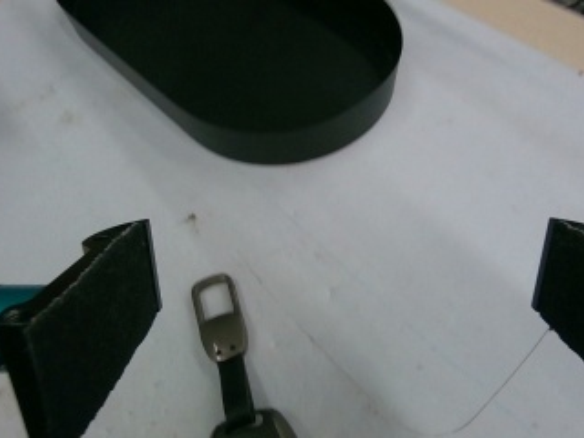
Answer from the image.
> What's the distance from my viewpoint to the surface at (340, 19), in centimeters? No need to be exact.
28
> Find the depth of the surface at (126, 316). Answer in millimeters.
77
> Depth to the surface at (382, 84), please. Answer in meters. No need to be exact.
0.22
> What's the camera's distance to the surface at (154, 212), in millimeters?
224
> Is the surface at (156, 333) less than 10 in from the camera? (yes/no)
Yes
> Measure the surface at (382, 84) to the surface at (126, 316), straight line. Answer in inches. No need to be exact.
7
